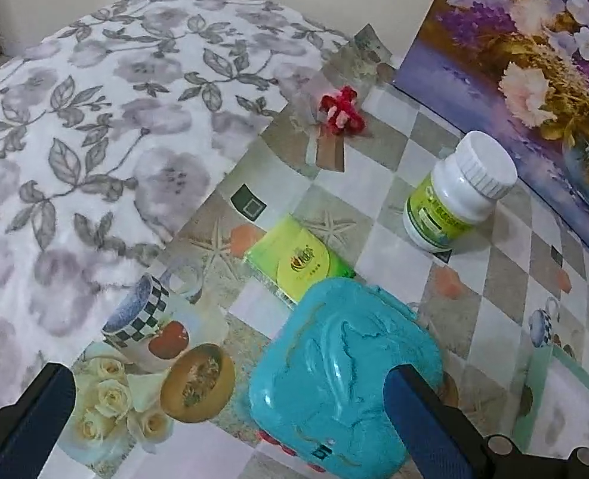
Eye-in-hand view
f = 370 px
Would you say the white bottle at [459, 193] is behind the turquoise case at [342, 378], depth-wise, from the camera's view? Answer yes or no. Yes
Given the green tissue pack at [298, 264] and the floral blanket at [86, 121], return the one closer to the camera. The green tissue pack
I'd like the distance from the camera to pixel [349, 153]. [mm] 337 millimeters
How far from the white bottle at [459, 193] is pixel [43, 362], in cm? 30.5 centimeters
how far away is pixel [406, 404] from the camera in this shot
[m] 0.098 meters
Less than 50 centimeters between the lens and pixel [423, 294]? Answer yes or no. Yes
